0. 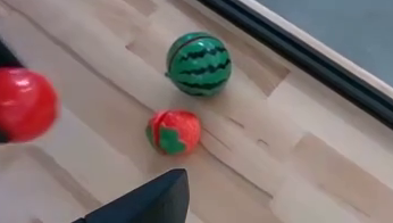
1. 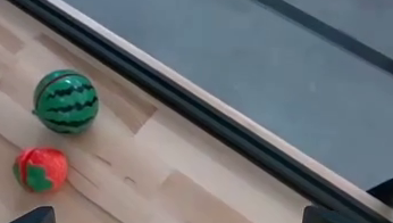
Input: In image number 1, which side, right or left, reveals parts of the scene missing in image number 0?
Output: Right.
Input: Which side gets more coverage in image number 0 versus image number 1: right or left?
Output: Left.
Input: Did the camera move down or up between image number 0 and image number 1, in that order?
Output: Up.
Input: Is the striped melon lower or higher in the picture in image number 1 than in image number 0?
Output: Lower.
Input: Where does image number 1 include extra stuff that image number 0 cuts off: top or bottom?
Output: Top.
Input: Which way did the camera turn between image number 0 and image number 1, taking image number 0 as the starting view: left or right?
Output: Right.
